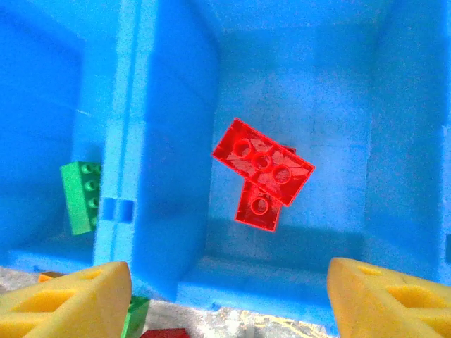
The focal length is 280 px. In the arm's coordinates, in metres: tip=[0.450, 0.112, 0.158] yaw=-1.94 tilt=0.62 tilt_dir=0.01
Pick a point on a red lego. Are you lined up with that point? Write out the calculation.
Red lego: pixel (258, 158)
Going straight down, the gripper lands at: (271, 232)
Offset right in the picture: about -0.003 m
Offset up in the picture: about 0.054 m
Picture right, in the arm's axes = (cos(yaw), sin(yaw)) = (cos(-1.94), sin(-1.94)) = (-0.361, -0.933)
Picture up, in the arm's axes = (-sin(yaw), cos(yaw)) = (0.933, -0.361)
Move = offset right * picture right + offset up * picture up = -0.003 * (-0.361, -0.933) + 0.054 * (0.933, -0.361) = (0.051, -0.017) m
New position = tip + move = (0.450, 0.112) + (0.051, -0.017) = (0.501, 0.095) m
Distance to move = sqrt(0.051^2 + (-0.017)^2) = 0.054 m
Lined up (within 0.02 m)? 0.054 >= 0.02, so no
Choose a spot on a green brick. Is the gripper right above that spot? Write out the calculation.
Green brick: pixel (80, 175)
Going straight down, the gripper lands at: (271, 232)
Offset right in the picture: about -0.162 m
Offset up in the picture: about 0.050 m
Picture right, in the arm's axes = (cos(yaw), sin(yaw)) = (cos(-1.94), sin(-1.94)) = (-0.361, -0.933)
Picture up, in the arm's axes = (-sin(yaw), cos(yaw)) = (0.933, -0.361)
Move = offset right * picture right + offset up * picture up = -0.162 * (-0.361, -0.933) + 0.050 * (0.933, -0.361) = (0.105, 0.133) m
New position = tip + move = (0.450, 0.112) + (0.105, 0.133) = (0.555, 0.245) m
Distance to move = sqrt(0.105^2 + 0.133^2) = 0.169 m
Lined up (within 0.02 m)? 0.169 >= 0.02, so no
